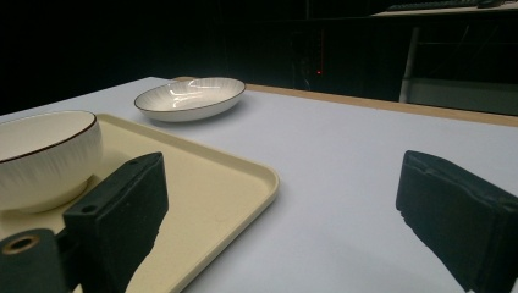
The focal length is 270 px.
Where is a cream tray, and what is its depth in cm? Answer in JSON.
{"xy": [221, 186], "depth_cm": 24.8}
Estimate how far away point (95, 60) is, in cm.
87.3
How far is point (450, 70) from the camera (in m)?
1.522
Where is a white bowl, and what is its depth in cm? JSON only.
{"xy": [191, 100], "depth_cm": 48.3}
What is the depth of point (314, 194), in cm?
23.1
